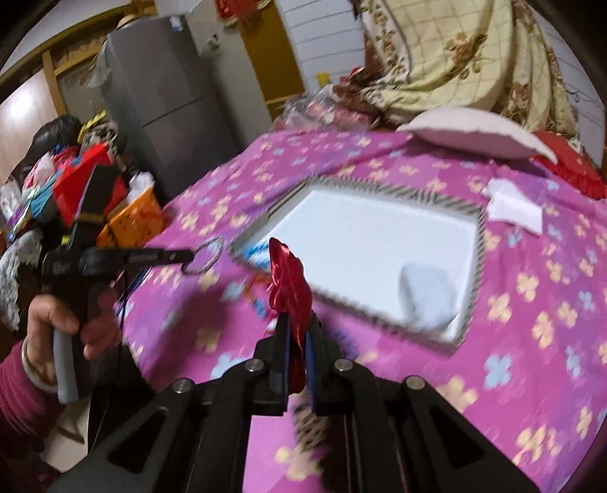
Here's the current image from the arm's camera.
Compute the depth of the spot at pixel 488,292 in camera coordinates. 8.0 inches
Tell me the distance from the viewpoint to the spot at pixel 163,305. 13.7 inches
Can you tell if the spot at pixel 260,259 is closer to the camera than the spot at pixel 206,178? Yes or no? yes
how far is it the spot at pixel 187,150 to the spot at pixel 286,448 57.8 inches
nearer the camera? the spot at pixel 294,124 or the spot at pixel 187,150 the spot at pixel 294,124
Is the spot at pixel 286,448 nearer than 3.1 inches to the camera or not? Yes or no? no
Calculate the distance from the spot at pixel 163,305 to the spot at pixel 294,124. 33.4 inches
